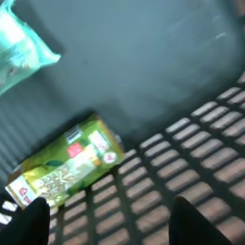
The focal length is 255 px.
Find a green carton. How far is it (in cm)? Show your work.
Location: (65, 168)
Edges: (16, 201), (113, 132)
Size in pixels = √((113 − 16)² + (201 − 132)²) = 119 px
Actual size ≈ 13.2 cm
Depth = focal length × actual size ÷ size in pixels = 255 × 13.2 ÷ 119 = 28.3 cm
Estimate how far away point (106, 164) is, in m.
0.285
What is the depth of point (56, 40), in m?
0.292
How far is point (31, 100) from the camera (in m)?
0.306
